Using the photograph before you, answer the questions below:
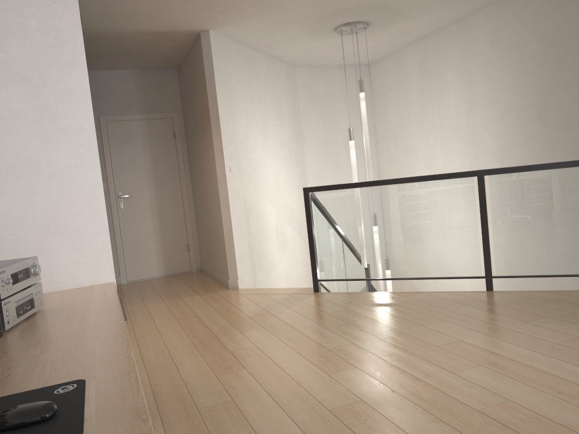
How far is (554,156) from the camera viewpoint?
480cm

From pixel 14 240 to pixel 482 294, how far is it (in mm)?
3413

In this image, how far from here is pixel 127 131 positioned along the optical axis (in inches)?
251

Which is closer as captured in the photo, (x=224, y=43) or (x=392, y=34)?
(x=224, y=43)

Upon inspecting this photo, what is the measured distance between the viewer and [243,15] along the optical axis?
4810 millimetres

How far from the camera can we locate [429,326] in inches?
134

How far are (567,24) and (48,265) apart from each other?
4.69 m

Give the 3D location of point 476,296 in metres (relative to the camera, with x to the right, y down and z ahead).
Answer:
(1.49, 0.64, 4.00)

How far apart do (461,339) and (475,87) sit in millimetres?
3545

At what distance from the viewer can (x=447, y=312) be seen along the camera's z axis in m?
3.66

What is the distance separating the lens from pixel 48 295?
188cm

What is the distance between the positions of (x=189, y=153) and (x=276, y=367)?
4195 mm

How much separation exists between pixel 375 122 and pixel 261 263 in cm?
316

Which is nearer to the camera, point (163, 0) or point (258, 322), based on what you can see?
point (258, 322)

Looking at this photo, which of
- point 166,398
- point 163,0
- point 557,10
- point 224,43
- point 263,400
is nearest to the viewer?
point 263,400

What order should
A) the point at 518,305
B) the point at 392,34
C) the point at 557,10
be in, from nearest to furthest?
the point at 518,305, the point at 557,10, the point at 392,34

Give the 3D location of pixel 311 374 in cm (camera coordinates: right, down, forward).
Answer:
(12, 87, 277)

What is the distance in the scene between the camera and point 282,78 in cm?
677

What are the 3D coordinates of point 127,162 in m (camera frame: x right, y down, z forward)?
(-2.07, -0.70, 6.39)

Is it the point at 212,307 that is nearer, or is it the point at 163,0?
the point at 163,0

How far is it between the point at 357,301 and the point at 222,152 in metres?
2.12

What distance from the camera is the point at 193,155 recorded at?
6308mm

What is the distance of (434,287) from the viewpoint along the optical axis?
6.81m
